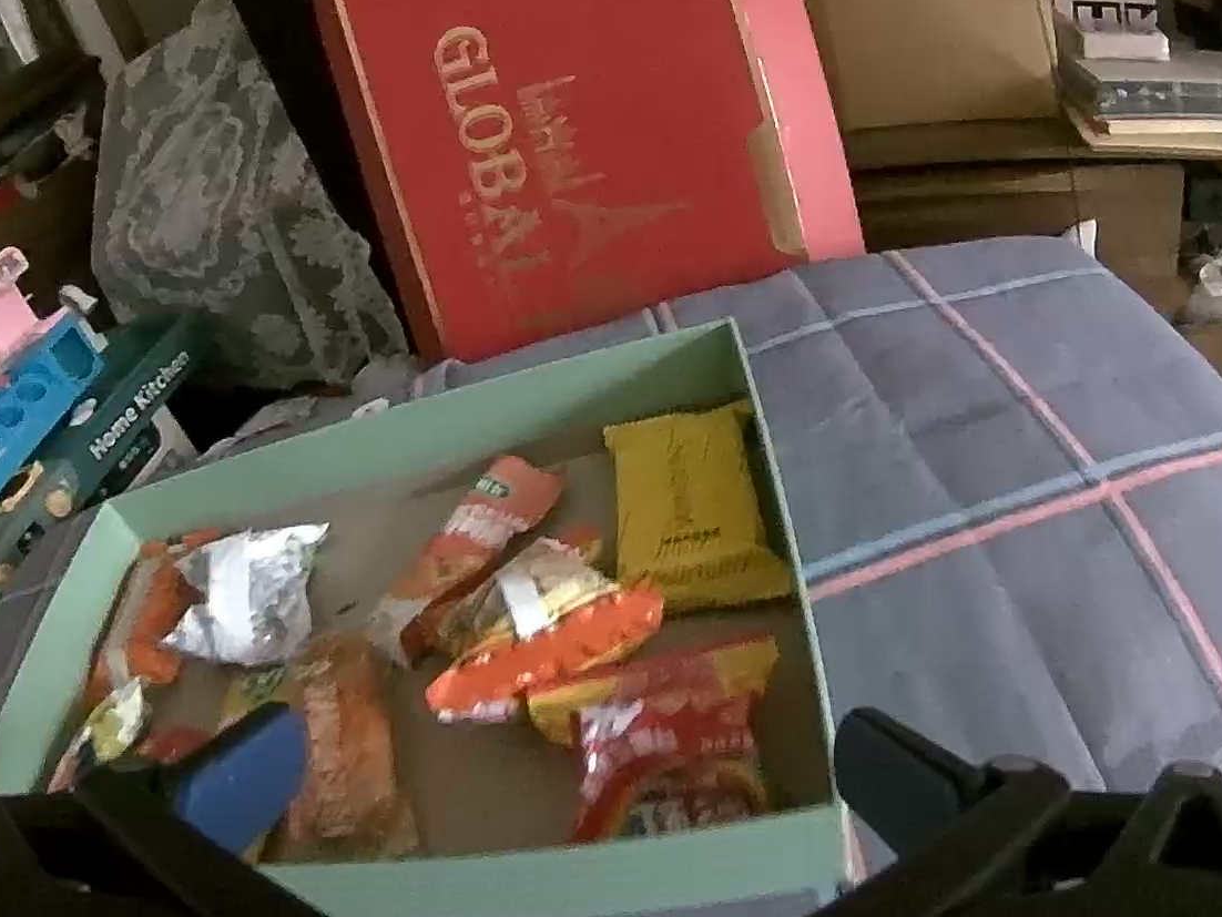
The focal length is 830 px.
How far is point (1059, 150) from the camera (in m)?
0.493
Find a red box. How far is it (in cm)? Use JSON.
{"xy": [574, 54], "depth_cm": 49.5}
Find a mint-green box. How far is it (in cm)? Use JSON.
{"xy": [549, 415], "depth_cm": 40.2}
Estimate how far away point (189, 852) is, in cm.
6.7
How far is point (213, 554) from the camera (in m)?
0.384
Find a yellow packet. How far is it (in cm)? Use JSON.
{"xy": [685, 495], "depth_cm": 34.3}
